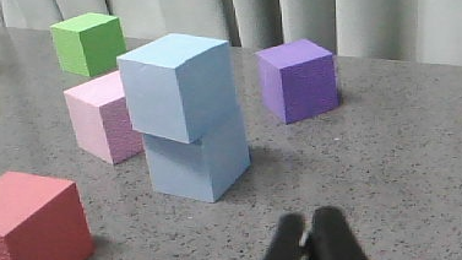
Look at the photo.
(1) With the blue block seen at x=178, y=77 as the goal, is the required motion of the light purple cube seen at x=297, y=71 to the left or to the right in the image?
Solution: left
(2) Would the blue block seen at x=178, y=77 be narrow enough for fingers opened to 200 millimeters? Yes or no?
Solution: Yes.
(3) Is the width of the light purple cube seen at x=297, y=71 smaller than 100 millimeters? Yes or no?
Solution: Yes.
